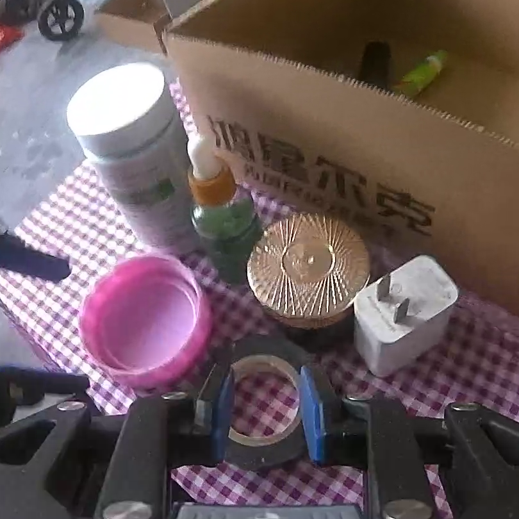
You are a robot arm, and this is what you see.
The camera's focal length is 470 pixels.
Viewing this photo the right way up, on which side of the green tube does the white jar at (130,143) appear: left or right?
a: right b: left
b
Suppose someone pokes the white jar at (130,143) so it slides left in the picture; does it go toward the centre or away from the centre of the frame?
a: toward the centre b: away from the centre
b
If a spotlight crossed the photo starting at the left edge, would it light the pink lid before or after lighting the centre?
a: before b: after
a
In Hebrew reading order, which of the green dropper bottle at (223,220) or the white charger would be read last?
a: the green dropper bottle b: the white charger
a
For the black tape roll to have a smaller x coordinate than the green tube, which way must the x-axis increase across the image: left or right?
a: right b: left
a
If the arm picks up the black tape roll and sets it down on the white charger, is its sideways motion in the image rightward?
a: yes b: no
a
